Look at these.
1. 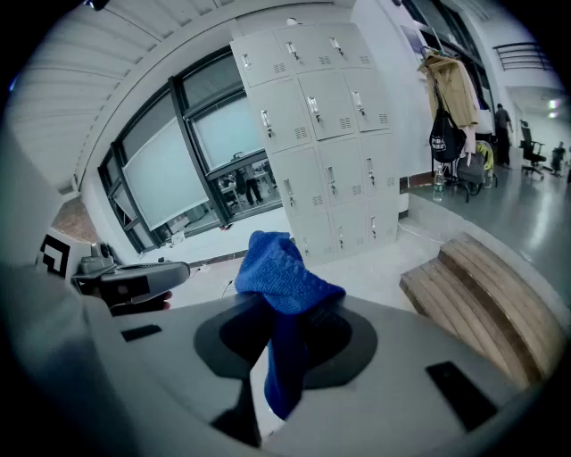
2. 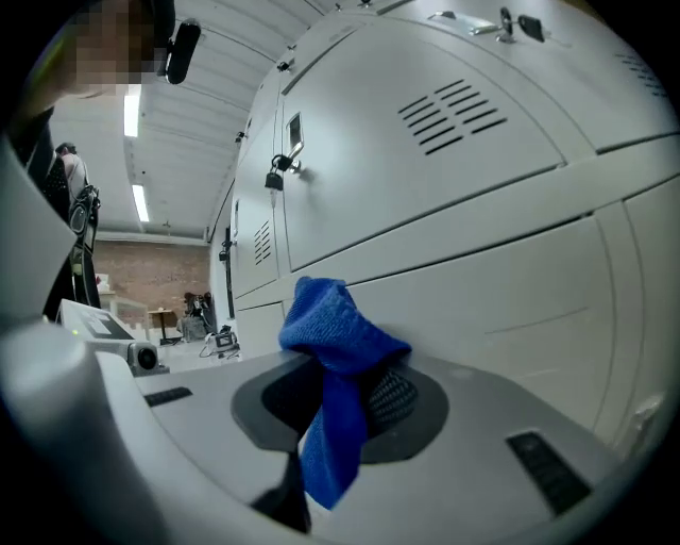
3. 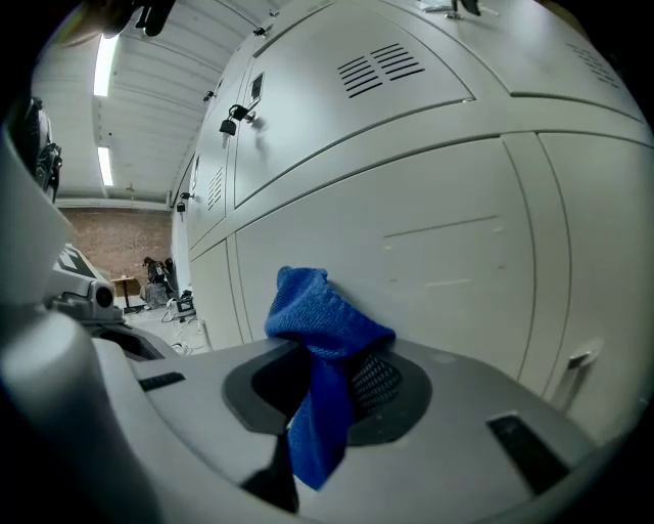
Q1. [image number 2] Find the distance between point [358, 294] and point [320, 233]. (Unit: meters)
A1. 0.07 metres

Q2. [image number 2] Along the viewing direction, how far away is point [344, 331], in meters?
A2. 0.08 metres

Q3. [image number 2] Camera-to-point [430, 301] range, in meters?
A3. 0.09 metres

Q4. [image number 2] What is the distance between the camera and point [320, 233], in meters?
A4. 0.16 metres

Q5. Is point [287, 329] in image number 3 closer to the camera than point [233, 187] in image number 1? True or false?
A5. true

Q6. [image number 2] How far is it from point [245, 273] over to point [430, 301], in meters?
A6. 0.34 metres

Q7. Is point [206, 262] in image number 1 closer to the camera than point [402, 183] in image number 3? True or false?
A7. false

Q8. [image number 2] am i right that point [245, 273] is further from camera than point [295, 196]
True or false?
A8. true

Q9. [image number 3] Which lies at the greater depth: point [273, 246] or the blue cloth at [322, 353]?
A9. point [273, 246]

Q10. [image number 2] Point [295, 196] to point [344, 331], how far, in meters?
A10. 0.18 metres

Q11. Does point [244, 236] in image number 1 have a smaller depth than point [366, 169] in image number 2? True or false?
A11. false

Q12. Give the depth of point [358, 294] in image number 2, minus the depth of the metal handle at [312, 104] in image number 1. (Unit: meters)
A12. -0.52 metres

